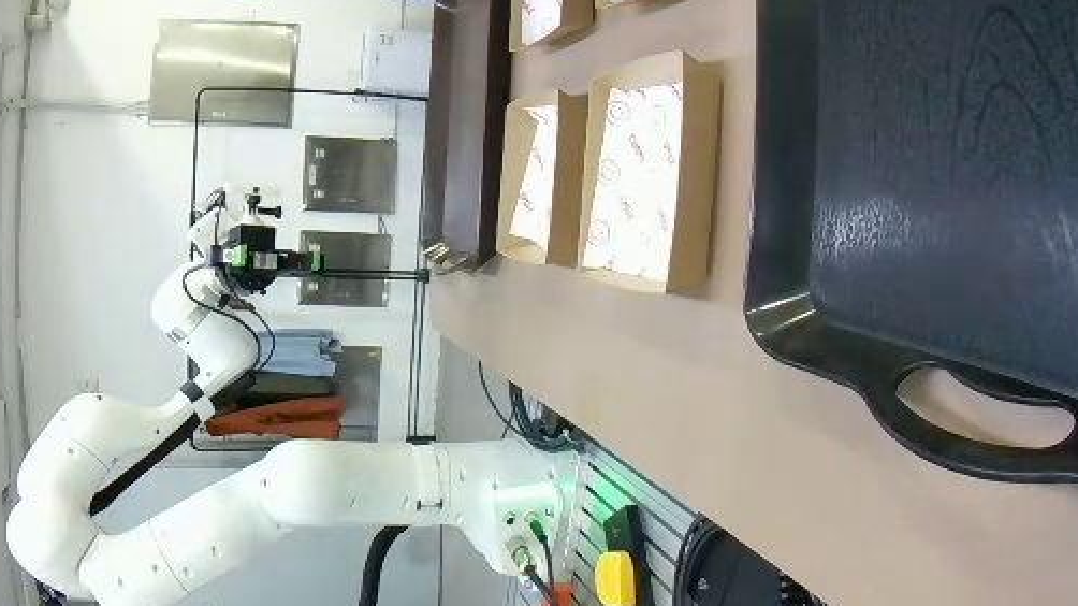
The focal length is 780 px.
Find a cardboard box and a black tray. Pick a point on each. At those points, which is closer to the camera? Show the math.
Cardboard box: pixel (522, 190), depth ≈ 69.9 cm
Black tray: pixel (926, 147), depth ≈ 25.3 cm
Comparison: 25.3 < 69.9
Closer: black tray
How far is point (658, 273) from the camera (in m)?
0.46
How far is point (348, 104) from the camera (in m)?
4.11
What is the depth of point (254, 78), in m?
3.99
